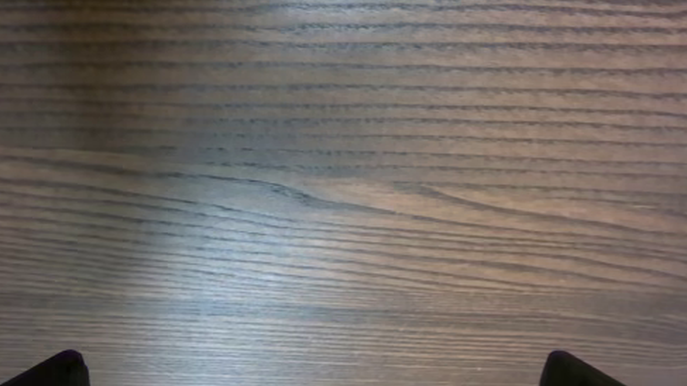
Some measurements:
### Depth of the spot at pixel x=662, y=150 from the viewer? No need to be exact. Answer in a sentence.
Relative to the camera, the spot at pixel x=662, y=150 sits at a depth of 22 cm.

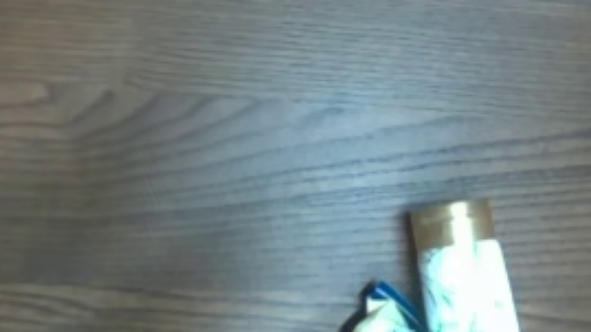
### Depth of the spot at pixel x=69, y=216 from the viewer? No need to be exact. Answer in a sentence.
Relative to the camera, the spot at pixel x=69, y=216 sits at a depth of 44 cm.

